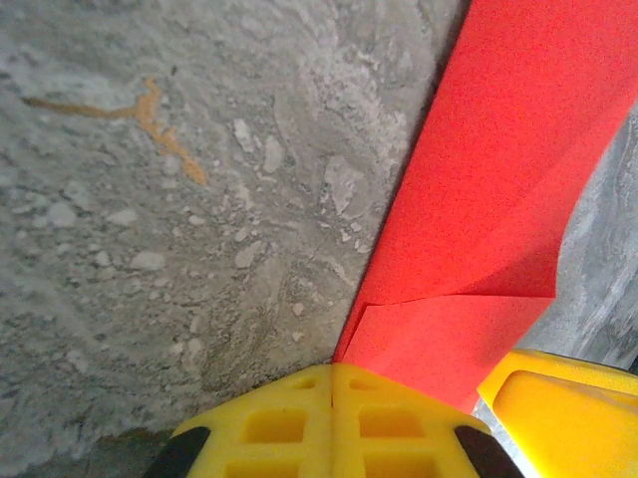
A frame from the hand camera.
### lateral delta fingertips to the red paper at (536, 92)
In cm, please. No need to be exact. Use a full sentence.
With respect to the gripper tips, the lateral displacement of the red paper at (536, 92) is 5 cm to the right.

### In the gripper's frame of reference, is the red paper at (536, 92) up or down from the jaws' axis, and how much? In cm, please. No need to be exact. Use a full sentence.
For the arm to point straight at the red paper at (536, 92), its up/down shift in the gripper frame is 6 cm up.

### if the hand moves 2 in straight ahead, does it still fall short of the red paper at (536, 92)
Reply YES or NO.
NO

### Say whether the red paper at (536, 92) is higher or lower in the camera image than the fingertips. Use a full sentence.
In the camera image, the red paper at (536, 92) appears higher than the fingertips.

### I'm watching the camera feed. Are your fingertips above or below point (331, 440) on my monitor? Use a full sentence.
In the camera image, the fingertips are above point (331, 440).

